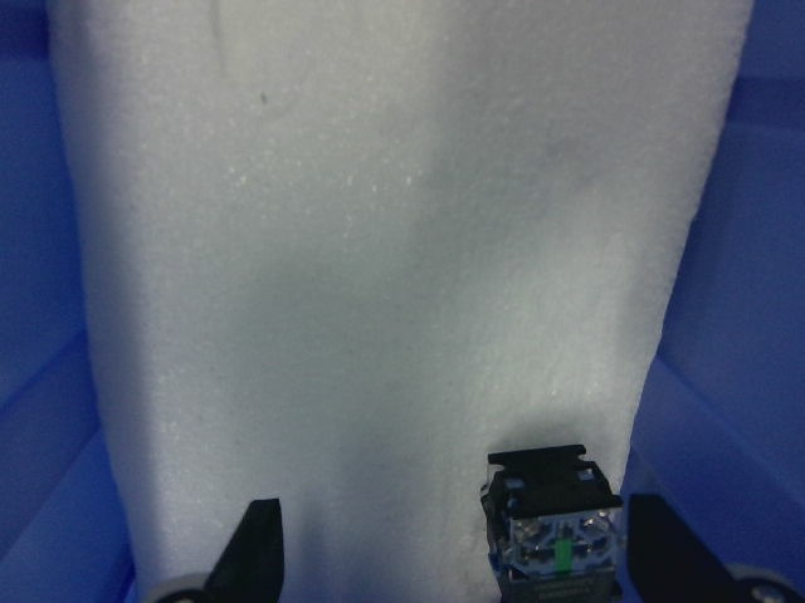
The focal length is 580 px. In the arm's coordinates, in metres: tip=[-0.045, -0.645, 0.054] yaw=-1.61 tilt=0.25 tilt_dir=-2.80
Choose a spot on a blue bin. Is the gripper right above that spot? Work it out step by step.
Blue bin: at (720, 426)
Going straight down, the gripper lands at: (426, 413)
Offset right in the picture ≈ 0.089 m
Offset up in the picture ≈ 0.007 m (as if seen from straight overhead; perspective puts the point's pixel below the landing spot)
Picture right, in the arm's axes = (cos(yaw), sin(yaw)) = (cos(-1.61), sin(-1.61)) = (-0.039, -0.999)
Picture up, in the arm's axes = (-sin(yaw), cos(yaw)) = (0.999, -0.039)
Move = offset right · picture right + offset up · picture up = 0.089 · (-0.039, -0.999) + 0.007 · (0.999, -0.039) = (0.004, -0.089) m
New position = tip + move = (-0.045, -0.645) + (0.004, -0.089) = (-0.041, -0.734) m
Distance to move = √(0.004² + (-0.089)²) = 0.089 m
Lined up (within 0.02 m)? 0.089 ≥ 0.02, so no
